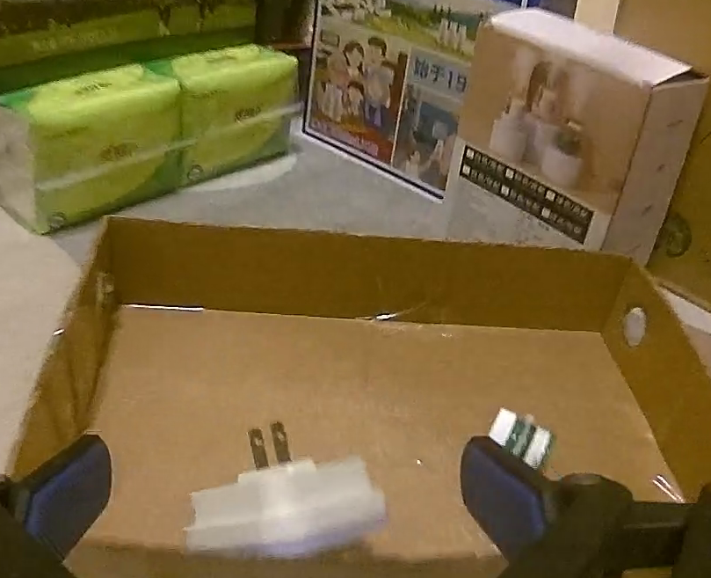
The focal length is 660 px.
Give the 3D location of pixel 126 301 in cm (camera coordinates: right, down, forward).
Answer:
(-14.1, 0.8, 38.8)

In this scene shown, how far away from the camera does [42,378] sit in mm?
242

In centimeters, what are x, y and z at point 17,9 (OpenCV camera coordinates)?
(-24.1, -20.5, 39.9)

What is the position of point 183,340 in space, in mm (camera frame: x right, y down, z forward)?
(-100, 30, 373)

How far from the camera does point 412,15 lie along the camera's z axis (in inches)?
20.81

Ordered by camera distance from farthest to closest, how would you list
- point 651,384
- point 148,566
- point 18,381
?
1. point 651,384
2. point 18,381
3. point 148,566

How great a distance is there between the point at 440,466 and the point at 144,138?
0.322m

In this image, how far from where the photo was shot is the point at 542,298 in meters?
0.420

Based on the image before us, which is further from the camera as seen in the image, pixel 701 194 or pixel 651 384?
pixel 701 194

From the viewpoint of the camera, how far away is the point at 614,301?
425 millimetres

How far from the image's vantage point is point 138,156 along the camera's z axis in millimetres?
471

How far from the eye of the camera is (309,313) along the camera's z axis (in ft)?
1.339

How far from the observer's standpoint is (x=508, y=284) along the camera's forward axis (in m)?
0.411

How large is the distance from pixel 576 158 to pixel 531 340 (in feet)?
0.398

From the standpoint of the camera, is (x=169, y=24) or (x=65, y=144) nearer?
(x=65, y=144)

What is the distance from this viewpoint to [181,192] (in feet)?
1.731

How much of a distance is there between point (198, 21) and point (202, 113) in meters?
0.094

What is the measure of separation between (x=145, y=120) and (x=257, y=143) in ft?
0.425

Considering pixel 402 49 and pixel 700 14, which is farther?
pixel 402 49

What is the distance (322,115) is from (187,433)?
40.9 cm

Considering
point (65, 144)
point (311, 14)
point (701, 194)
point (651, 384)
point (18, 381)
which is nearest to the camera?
point (18, 381)

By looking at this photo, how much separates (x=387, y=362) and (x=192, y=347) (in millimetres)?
114

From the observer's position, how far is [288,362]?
1.225ft
